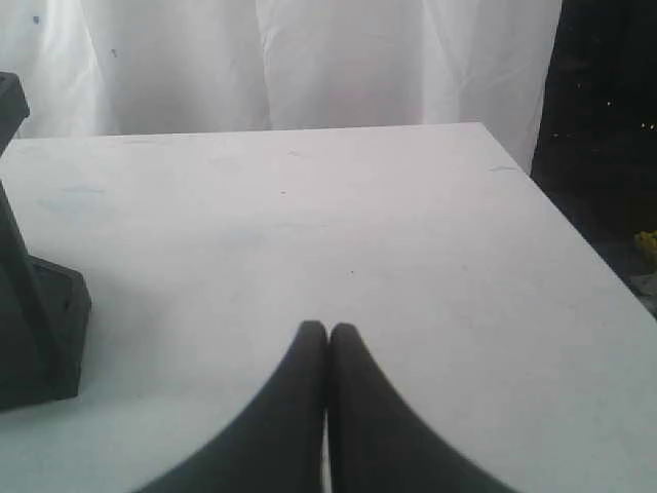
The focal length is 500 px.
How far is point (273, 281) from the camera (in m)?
0.435
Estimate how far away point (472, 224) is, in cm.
49.4
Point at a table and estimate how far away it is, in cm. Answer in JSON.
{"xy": [359, 205], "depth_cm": 53.1}
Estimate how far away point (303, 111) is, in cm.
75.3
